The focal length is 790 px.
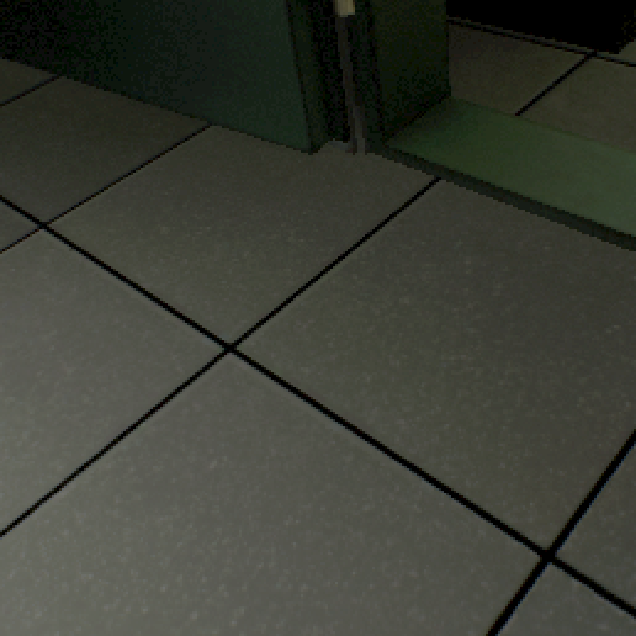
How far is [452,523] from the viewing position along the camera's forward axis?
0.88 m

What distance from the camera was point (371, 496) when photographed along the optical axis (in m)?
0.91

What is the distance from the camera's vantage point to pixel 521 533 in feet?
2.81

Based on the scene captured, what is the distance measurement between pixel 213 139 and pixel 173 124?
0.12m

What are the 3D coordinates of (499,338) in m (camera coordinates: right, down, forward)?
(0.24, 0.02, 1.05)

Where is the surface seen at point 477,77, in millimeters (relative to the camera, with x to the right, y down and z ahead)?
(325, -493, 1559)

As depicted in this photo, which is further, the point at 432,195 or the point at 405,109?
the point at 405,109

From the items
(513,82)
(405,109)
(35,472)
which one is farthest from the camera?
(513,82)

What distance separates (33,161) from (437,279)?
884 mm

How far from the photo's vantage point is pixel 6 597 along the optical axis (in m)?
0.89

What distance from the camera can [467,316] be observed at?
1091mm

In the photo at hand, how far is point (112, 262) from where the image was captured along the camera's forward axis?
129cm

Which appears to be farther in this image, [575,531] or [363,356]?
[363,356]

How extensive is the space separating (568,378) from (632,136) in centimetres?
57

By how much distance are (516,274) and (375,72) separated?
42 centimetres

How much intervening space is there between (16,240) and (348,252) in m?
0.59

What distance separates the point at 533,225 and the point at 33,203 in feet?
2.93

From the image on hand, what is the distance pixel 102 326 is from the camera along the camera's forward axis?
1.18 meters

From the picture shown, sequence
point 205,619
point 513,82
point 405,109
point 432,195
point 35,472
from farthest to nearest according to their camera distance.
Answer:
1. point 513,82
2. point 405,109
3. point 432,195
4. point 35,472
5. point 205,619

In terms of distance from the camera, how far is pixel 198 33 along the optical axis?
136cm

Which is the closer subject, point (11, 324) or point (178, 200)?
point (11, 324)

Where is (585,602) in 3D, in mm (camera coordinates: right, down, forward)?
(264, 276, 795)

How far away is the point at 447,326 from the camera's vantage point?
1083mm
